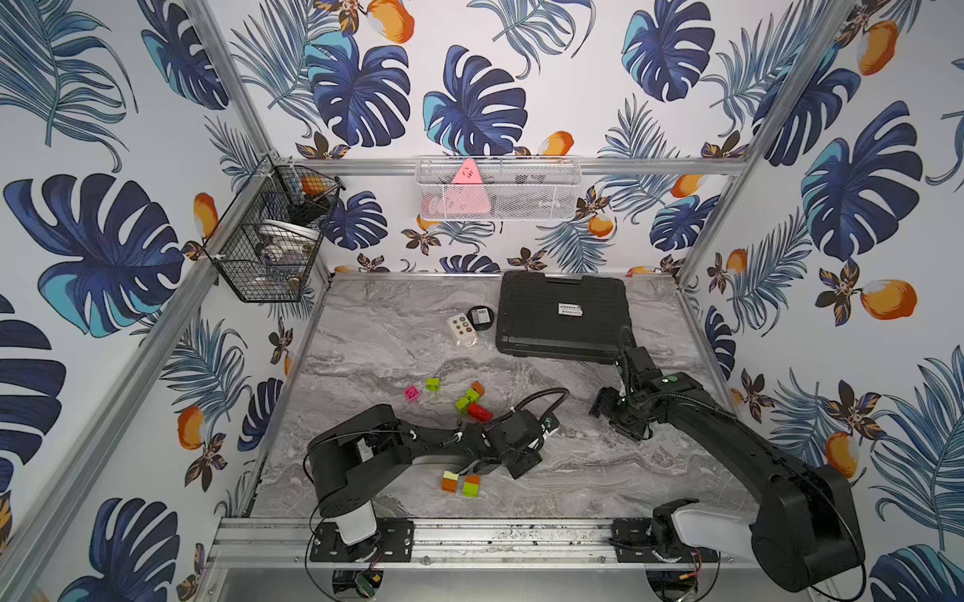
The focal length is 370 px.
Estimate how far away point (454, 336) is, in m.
1.060
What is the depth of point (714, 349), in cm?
111.4
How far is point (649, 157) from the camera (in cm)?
95.4
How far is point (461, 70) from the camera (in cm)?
80.0
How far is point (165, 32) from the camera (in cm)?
65.4
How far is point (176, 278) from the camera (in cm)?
67.1
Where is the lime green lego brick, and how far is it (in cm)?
(470, 490), 80.8 cm
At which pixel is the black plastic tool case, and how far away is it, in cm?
(534, 315), 105.2 cm
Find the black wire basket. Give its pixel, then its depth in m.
(264, 247), 0.857 m
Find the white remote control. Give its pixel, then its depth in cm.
(461, 330), 105.8 cm
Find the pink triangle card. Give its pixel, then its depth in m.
(465, 195), 0.925 m
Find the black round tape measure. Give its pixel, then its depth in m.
(481, 317), 1.113 m
